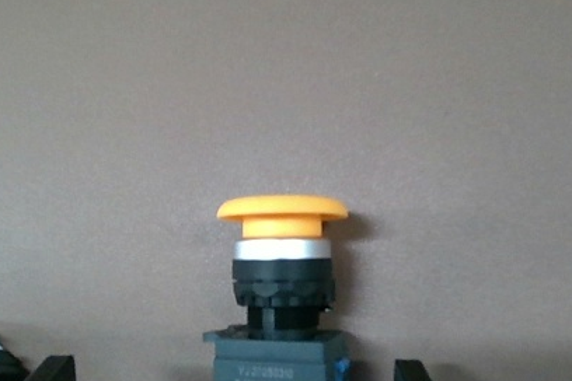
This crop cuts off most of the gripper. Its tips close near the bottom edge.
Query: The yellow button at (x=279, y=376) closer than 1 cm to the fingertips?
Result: no
